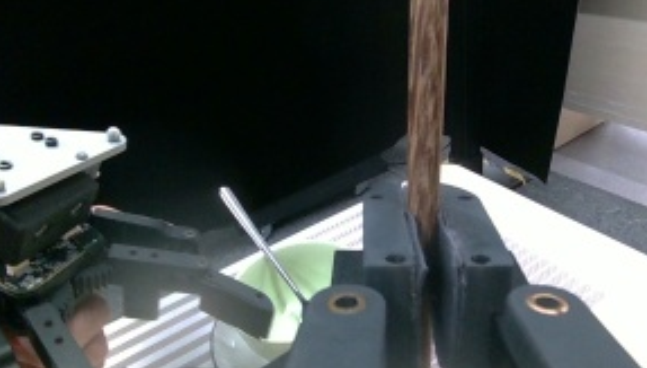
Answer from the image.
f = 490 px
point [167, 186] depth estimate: 137.4 centimeters
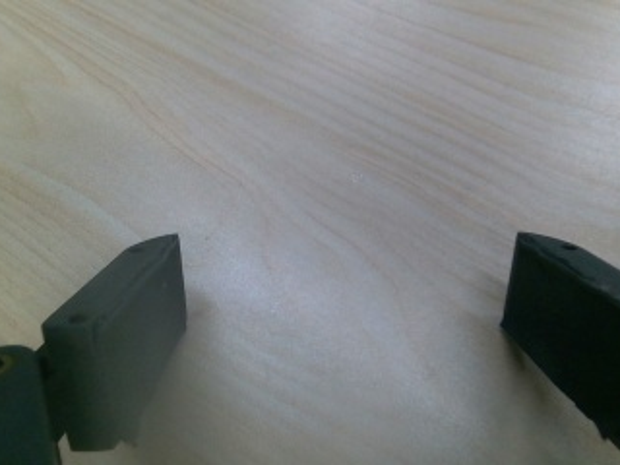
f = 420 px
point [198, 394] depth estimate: 9.5 centimeters
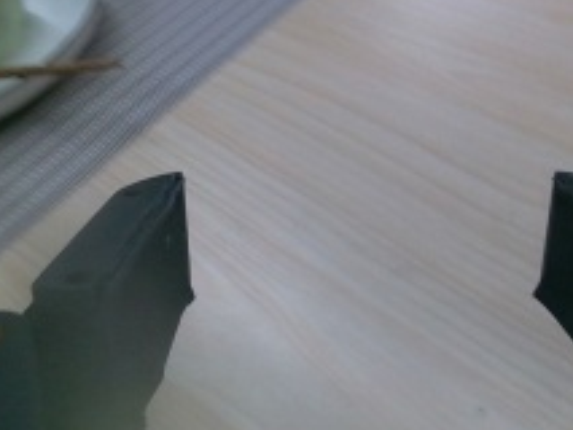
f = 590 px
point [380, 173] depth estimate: 26.2 centimeters
